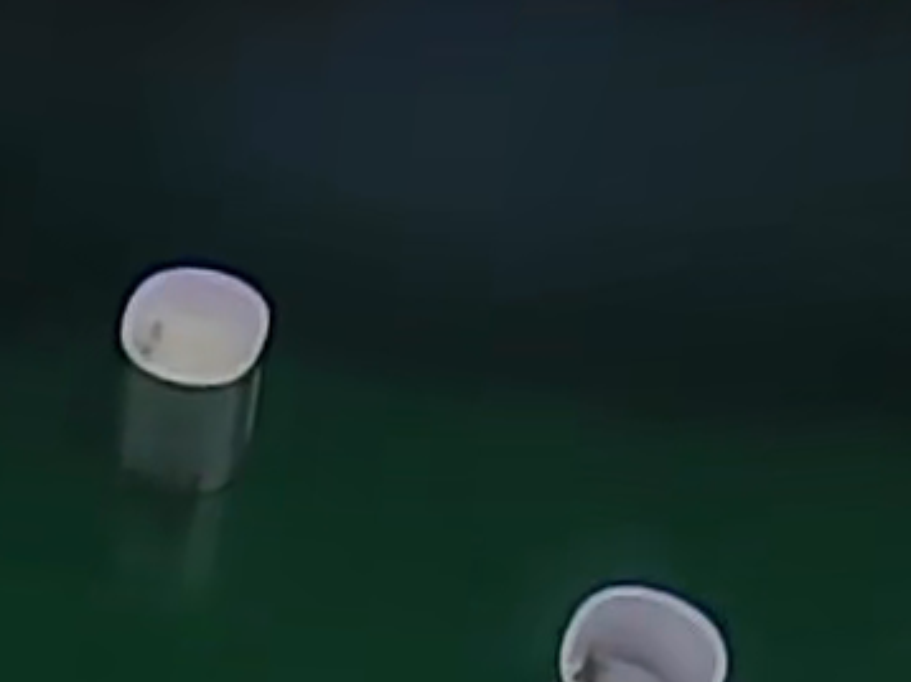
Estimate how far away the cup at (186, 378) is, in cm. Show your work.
Opposite edges: (195, 265), (195, 493)
Actual span ≈ 4.6 cm
Span in the image = 493 - 265 = 228 px
Focal length ≈ 1950 px
Depth = focal length × actual span / span in the image = 1950 × 4.6 / 228 = 39.3 cm
